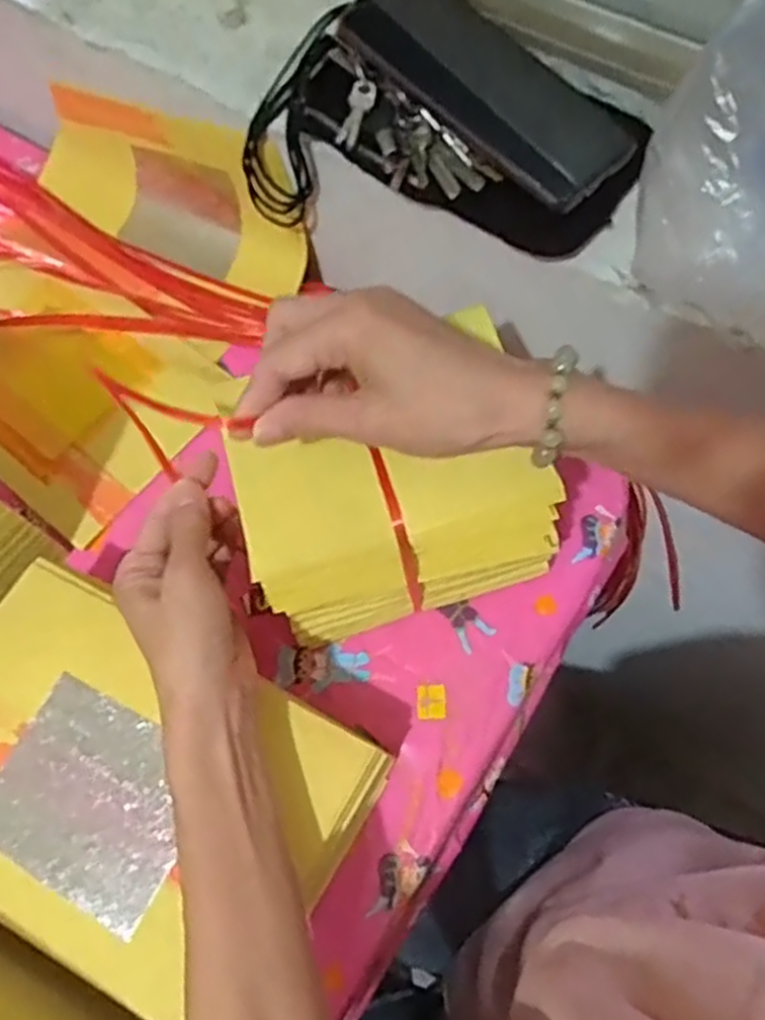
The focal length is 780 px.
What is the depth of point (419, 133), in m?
0.431
